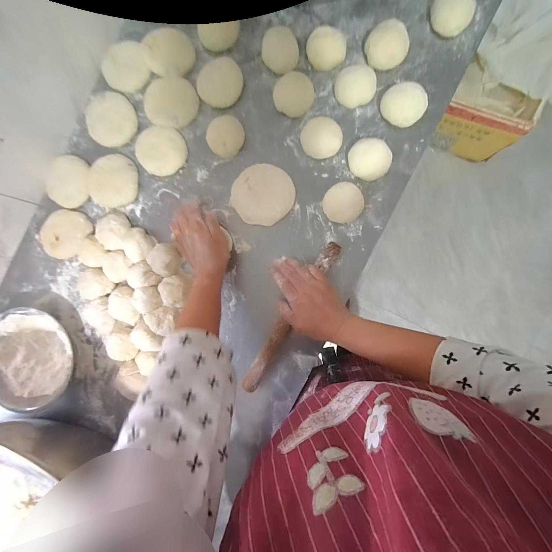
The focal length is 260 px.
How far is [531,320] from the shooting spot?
1119mm

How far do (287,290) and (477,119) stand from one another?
1.106 m

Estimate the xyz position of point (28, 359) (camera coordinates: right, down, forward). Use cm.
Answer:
(-44.5, 15.1, 46.7)

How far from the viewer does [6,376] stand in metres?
0.461

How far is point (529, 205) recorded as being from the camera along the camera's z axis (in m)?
1.199

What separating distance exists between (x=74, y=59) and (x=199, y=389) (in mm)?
592

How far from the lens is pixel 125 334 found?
1.486ft

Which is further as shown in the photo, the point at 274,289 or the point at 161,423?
the point at 274,289

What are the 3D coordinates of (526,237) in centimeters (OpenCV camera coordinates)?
(115.6, -17.9, 119.8)

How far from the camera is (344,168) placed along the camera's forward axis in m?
0.457

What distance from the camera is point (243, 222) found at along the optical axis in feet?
1.523

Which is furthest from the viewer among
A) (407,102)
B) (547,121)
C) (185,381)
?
(547,121)

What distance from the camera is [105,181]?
1.499 feet

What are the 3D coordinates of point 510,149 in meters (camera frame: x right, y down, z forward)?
(1.077, -0.579, 1.188)

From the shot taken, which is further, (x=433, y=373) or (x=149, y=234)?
(x=149, y=234)

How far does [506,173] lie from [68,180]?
1.660 m

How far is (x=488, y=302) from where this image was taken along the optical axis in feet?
3.884

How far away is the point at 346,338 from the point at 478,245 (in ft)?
3.896

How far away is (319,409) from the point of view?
0.252 m

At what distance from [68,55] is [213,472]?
66.1cm

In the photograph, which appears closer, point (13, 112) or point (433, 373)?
point (433, 373)

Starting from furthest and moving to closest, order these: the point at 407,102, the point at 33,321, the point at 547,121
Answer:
the point at 547,121, the point at 33,321, the point at 407,102

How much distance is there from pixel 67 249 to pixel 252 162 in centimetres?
37.8
